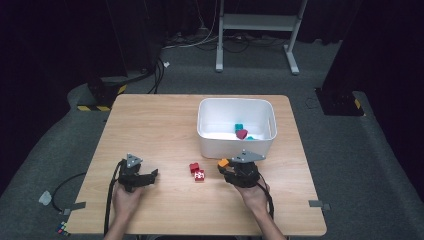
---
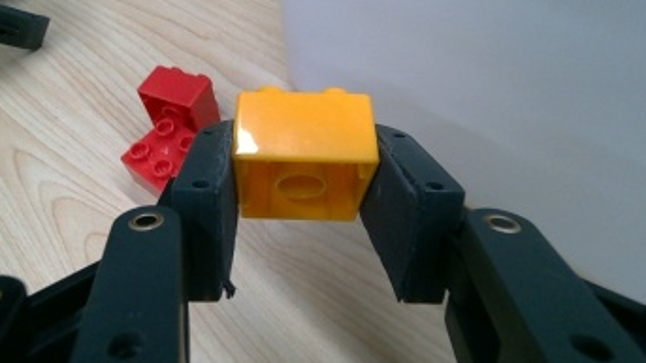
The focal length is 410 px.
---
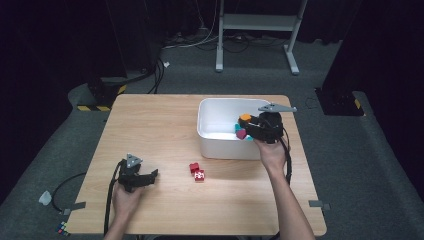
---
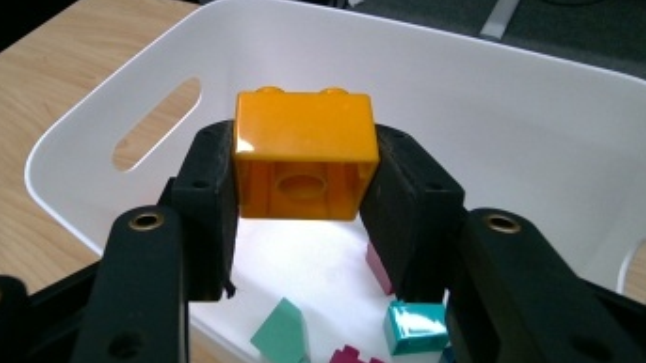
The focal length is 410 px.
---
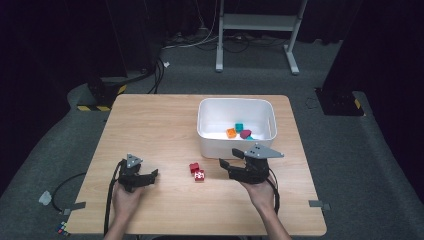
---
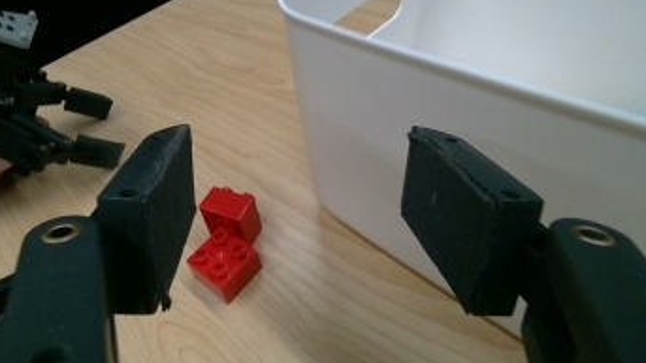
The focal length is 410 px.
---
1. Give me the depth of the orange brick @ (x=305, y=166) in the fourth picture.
approximately 9.0 cm
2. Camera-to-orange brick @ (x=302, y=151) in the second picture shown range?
approximately 8.6 cm
